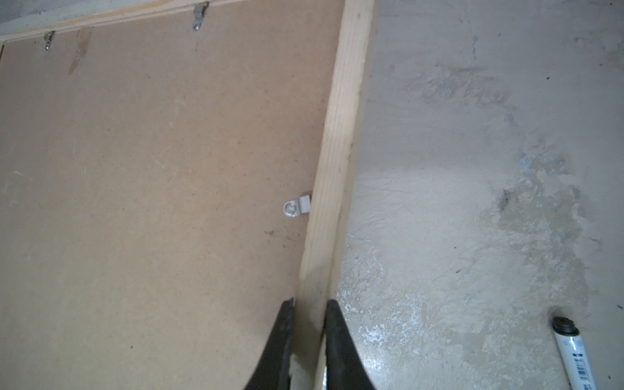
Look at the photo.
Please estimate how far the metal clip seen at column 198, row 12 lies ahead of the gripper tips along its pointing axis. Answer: Around 15.6 centimetres.
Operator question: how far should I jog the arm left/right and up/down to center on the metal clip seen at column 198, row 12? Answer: Left by 8.5 centimetres, then up by 12.9 centimetres.
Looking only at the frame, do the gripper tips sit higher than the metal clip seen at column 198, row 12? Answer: No.
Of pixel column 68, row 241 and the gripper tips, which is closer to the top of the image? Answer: Pixel column 68, row 241.
